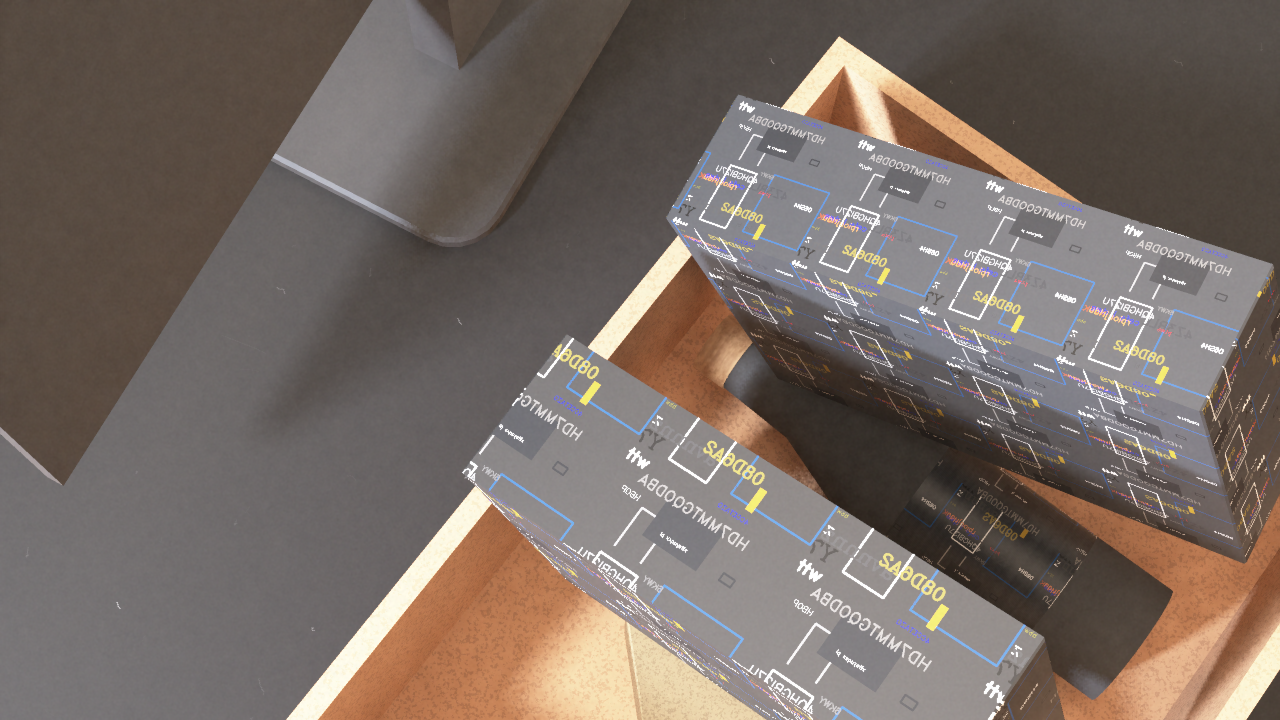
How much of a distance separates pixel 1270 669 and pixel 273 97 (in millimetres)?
471

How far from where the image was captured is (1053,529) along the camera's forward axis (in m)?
0.89

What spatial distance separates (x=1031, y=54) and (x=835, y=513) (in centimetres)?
38.8

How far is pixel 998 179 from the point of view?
751 mm

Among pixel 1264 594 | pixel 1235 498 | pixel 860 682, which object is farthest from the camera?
pixel 1264 594

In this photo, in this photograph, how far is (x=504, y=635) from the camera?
0.93 meters

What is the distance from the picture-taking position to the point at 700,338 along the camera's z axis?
973 millimetres

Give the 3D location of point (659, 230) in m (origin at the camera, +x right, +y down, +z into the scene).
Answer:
(0.009, -0.063, 0.992)

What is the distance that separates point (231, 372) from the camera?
967mm

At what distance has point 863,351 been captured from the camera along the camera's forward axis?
81.8 centimetres

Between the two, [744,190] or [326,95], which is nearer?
[744,190]

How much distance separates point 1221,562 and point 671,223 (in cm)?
33.0

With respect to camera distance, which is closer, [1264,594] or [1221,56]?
[1264,594]

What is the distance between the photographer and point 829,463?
90.8 centimetres

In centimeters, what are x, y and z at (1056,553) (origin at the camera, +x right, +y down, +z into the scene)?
(18.0, 8.4, 88.4)

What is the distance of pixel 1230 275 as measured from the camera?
702mm

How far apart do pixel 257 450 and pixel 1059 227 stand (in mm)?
407
